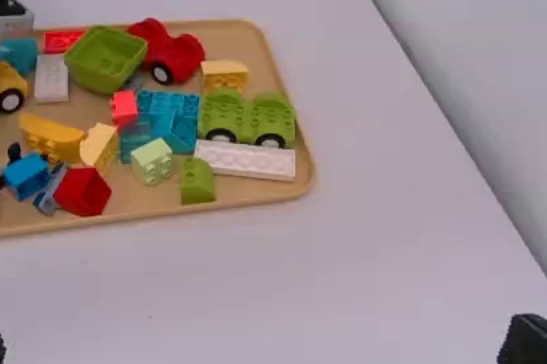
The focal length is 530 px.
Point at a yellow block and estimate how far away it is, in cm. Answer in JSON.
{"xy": [54, 139], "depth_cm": 45.8}
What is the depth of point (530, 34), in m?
0.489
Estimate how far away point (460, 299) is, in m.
0.443
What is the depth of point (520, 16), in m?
0.498
